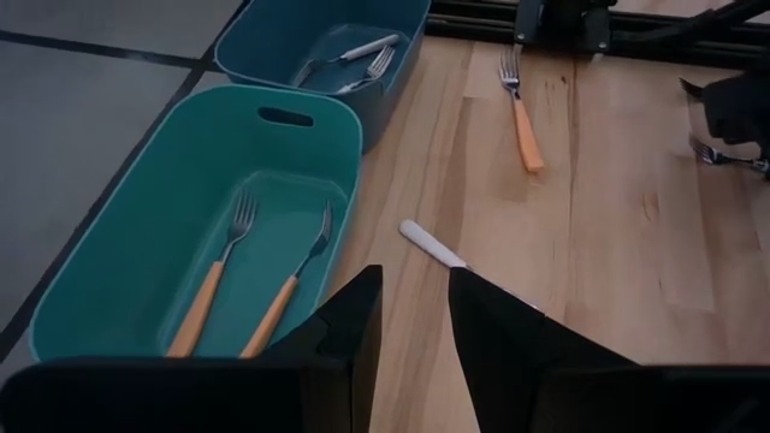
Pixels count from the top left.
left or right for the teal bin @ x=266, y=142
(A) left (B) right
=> A
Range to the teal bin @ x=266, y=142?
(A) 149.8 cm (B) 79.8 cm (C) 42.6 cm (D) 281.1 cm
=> C
